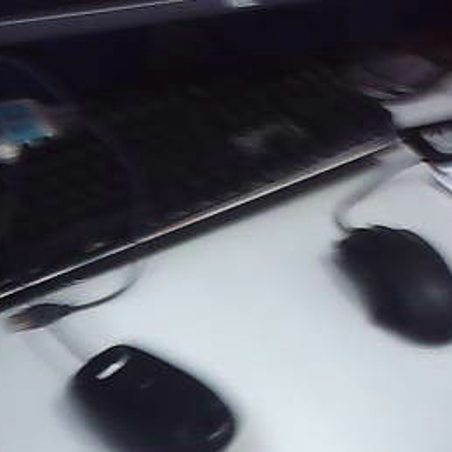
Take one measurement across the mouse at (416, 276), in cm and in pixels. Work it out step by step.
Physical span ≈ 5.8 cm
Endpoints: (367, 307), (444, 259)
Span in pixels = √((444 - 367)² + (307 - 259)²) = 91 px
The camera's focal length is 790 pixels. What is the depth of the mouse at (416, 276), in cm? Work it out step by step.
Depth = focal length × physical span / span in pixels = 790 × 5.8 / 91 = 50.4 cm
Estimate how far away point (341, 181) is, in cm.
65.6
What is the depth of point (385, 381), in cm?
48.9
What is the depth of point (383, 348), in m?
0.510
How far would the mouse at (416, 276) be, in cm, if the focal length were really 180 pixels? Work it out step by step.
Depth = focal length × physical span / span in pixels = 180 × 5.8 / 91 = 11.5 cm
